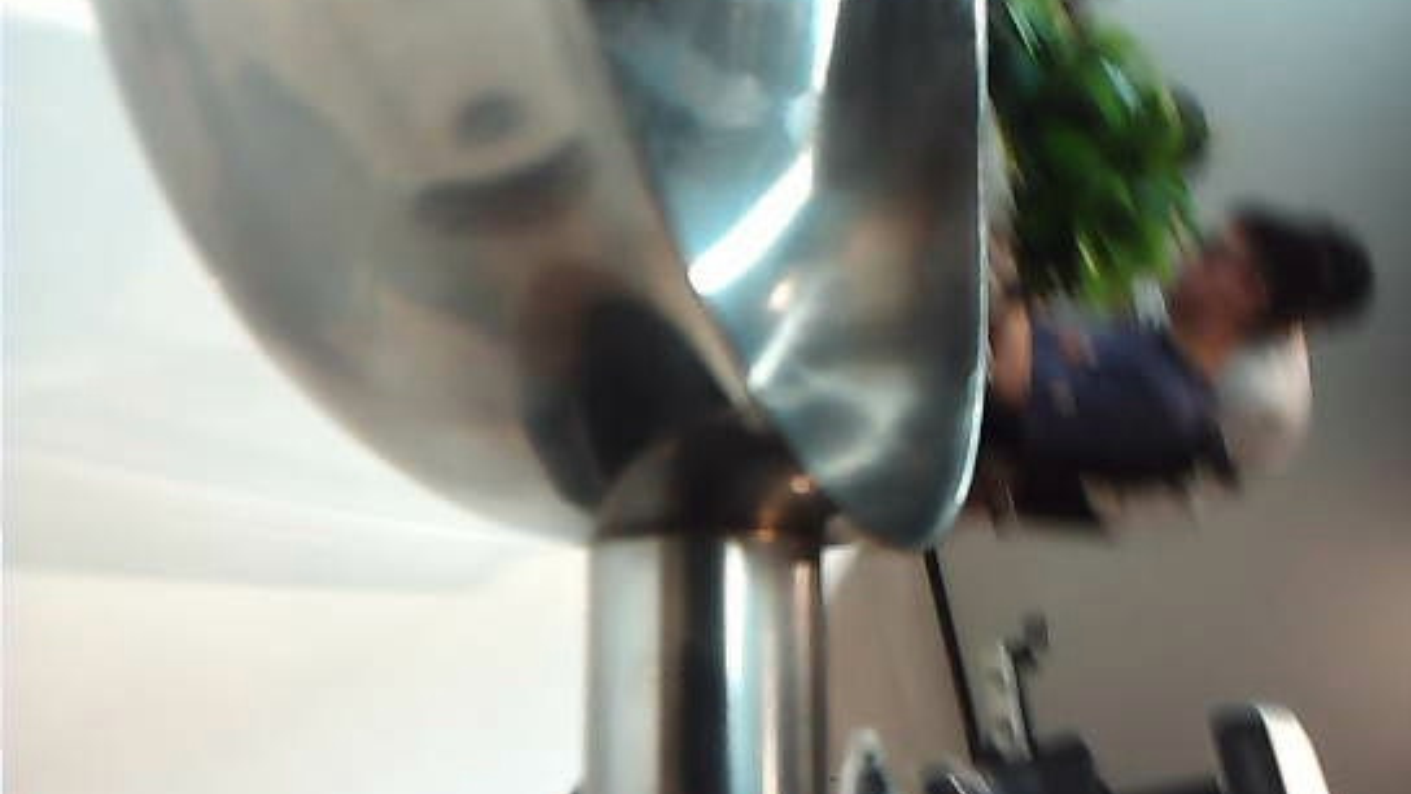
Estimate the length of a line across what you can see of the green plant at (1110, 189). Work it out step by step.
Physical size ≈ 22.1 cm
Edge pixels: (1085, 20), (1127, 299)
Size in pixels = √((1127 − 1085)² + (299 − 20)²) = 282 px
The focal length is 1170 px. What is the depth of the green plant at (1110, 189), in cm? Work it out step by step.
Depth = focal length × physical size / size in pixels = 1170 × 22.1 / 282 = 91.7 cm
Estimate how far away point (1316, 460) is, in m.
3.88
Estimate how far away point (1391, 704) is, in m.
4.13
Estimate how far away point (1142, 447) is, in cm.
213.2
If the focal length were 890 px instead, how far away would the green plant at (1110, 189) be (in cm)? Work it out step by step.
Depth = focal length × physical size / size in pixels = 890 × 22.1 / 282 = 69.7 cm
